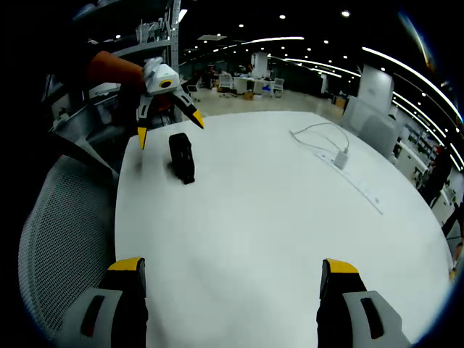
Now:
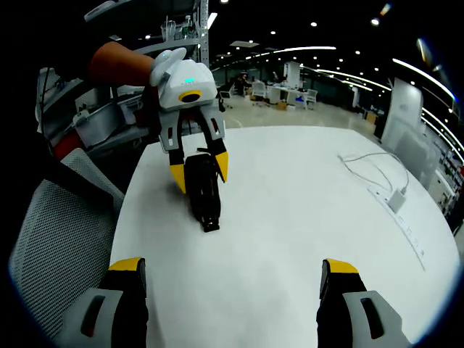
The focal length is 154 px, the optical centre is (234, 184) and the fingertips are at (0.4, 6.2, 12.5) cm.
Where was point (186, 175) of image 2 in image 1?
[172, 146]
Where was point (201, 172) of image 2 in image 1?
[181, 141]
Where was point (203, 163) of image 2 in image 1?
[181, 137]
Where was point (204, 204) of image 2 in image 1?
[182, 166]
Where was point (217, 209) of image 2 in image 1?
[192, 169]
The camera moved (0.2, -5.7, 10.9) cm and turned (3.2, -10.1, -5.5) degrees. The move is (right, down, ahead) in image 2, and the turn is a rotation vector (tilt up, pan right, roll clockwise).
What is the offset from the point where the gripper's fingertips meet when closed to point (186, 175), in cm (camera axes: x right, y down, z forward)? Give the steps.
In image 1: (172, 146)
Lens distortion: too large to triangulate
Depth ~ 21.6 cm
Right of the camera ~ -6.9 cm
Down from the camera ~ -1.3 cm
From the fingertips = (right, down, depth) - fingertips = (-6.9, -1.3, 21.6) - (0.4, 6.2, 12.5) = (-7.3, -7.5, 9.1) cm
Between the fingers? no
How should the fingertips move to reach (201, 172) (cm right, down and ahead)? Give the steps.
In image 1: (181, 141)
Lens distortion: too large to triangulate
Depth ~ 20.4 cm
Right of the camera = (x - centre x) * depth / focal length = (201 - 234) * 20.4 / 154 = -4.4 cm
Down from the camera = (y - centre y) * depth / focal length = (172 - 184) * 20.4 / 154 = -1.6 cm
From the fingertips = (right, down, depth) - fingertips = (-4.4, -1.6, 20.4) - (0.4, 6.2, 12.5) = (-4.8, -7.8, 7.9) cm
Between the fingers? no
